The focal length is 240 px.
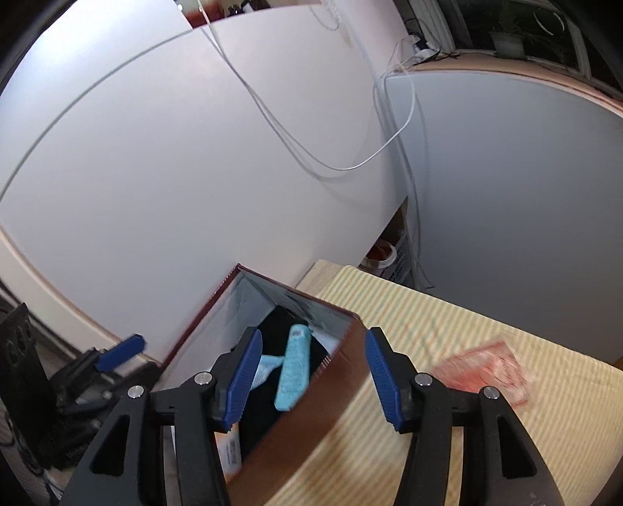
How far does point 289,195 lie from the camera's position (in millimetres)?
336

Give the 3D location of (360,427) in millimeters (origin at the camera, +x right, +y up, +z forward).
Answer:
(50, -165, 209)

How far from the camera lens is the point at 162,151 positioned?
19.8cm

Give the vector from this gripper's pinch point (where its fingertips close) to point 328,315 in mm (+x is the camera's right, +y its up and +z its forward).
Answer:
(14, -7, 93)

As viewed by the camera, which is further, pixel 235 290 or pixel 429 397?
pixel 235 290

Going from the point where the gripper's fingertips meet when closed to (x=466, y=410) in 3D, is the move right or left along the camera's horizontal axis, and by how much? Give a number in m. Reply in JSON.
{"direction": "right", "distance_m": 0.052}

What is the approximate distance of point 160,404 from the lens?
6.1 cm

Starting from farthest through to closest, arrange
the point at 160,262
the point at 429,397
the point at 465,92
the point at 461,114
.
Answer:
the point at 461,114, the point at 465,92, the point at 160,262, the point at 429,397

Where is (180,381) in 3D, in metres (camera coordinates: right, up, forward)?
(-0.185, -0.157, 0.273)

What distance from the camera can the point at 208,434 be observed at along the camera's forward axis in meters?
0.051

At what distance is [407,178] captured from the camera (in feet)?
1.792

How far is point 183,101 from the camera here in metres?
0.188

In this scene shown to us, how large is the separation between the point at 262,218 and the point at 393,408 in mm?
291

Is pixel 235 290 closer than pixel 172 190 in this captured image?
No

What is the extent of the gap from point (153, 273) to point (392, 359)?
0.853 feet

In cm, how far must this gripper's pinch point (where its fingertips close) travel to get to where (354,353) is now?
8.6

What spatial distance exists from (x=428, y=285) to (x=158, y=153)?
88.8 centimetres

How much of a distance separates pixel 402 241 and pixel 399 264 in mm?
82

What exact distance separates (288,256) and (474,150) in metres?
0.432

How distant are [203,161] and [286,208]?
0.462ft

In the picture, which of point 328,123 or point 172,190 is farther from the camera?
point 328,123

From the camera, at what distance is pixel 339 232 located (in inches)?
17.30

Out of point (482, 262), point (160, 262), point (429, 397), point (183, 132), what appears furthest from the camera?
point (482, 262)

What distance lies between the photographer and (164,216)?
223 mm

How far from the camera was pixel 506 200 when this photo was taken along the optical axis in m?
0.383

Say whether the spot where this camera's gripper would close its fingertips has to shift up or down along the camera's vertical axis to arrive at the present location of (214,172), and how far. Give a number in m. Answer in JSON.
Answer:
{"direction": "up", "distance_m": 0.151}

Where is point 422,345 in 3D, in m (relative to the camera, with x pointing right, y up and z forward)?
(0.123, -0.085, 0.238)
